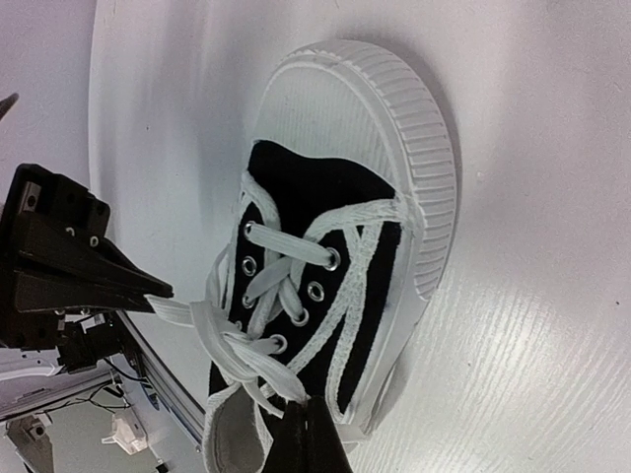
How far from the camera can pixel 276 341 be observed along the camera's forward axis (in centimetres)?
13.7

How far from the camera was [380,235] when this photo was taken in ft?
0.374

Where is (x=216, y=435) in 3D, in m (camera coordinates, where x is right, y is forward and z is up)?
(-0.054, 0.172, -0.116)

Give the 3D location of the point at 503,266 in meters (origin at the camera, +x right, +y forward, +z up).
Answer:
(0.078, 0.121, -0.012)

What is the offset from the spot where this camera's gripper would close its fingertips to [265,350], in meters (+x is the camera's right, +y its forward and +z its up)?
(-0.019, 0.035, 0.006)

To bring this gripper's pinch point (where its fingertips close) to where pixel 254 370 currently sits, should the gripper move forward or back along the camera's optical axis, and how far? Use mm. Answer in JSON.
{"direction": "forward", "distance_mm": 20}

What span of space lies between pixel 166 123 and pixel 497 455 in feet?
1.173

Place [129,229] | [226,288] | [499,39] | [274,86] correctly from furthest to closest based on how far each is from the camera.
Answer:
[129,229], [226,288], [274,86], [499,39]

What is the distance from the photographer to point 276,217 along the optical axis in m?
0.140

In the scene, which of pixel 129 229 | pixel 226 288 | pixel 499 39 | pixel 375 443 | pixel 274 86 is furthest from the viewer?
pixel 129 229

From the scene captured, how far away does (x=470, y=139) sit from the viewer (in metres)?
0.120

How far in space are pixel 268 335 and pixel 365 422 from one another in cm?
8.7

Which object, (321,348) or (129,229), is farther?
(129,229)

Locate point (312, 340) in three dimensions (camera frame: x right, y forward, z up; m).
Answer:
(0.001, 0.133, -0.042)

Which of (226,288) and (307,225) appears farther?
(226,288)

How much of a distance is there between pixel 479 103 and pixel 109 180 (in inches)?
20.34

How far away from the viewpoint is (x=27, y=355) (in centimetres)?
36.4

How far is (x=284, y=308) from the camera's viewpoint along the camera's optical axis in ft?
0.452

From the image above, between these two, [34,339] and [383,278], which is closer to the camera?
[383,278]

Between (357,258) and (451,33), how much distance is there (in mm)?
99

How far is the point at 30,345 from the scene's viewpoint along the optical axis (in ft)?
0.444

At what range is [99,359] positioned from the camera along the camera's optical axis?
0.509 metres

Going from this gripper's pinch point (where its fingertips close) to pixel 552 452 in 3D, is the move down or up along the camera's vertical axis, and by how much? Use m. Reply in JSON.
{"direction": "down", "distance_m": 0.052}

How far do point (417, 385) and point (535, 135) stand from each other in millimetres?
132

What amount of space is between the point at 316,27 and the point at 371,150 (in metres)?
0.096

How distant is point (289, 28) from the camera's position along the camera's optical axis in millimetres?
169

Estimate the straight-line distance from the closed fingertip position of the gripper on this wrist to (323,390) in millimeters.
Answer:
41
